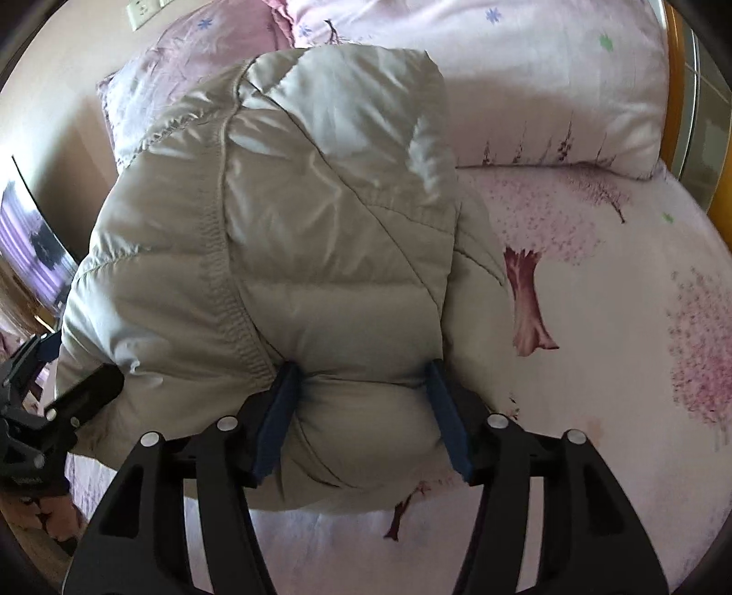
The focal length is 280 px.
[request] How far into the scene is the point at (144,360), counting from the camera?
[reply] 9.2cm
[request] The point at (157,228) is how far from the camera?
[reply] 10.2cm
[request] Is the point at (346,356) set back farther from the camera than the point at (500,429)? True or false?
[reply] true
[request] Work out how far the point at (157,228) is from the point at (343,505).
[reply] 16.3cm
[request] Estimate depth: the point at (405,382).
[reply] 11.3cm
